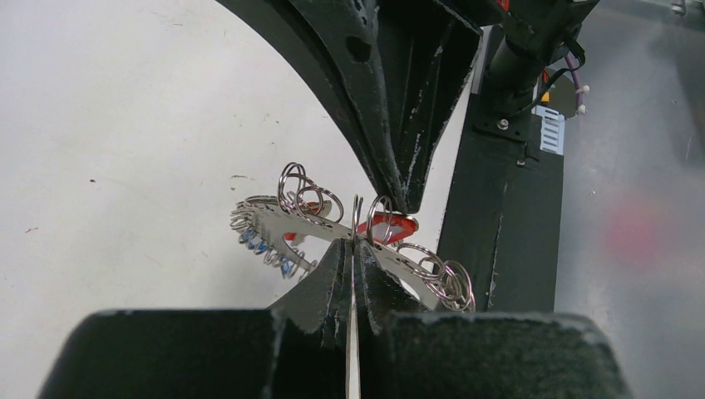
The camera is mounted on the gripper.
**what is distance of point (581, 252) to the camera
Tell me briefly.**
The distance from the camera to point (581, 252) is 15.5 inches.

**Camera-to-point (609, 96) range? Tell me briefly.**
The camera depth at point (609, 96) is 19.3 inches.

**So how far away from us is point (81, 116) in this picture? Tell me briefly.**
The depth of point (81, 116) is 16.6 inches.

**For this image, is point (184, 94) less than 40 inches away from the camera?**
Yep.

**From where the camera stands, is point (409, 126) or point (497, 118) closer? Use a full sentence.**
From the camera's viewpoint, the closer of point (409, 126) and point (497, 118) is point (409, 126).

**Tell me how far into the scene point (20, 68) sits, measured from the camera. Tell me briefly.**
The distance from the camera to point (20, 68) is 17.5 inches.

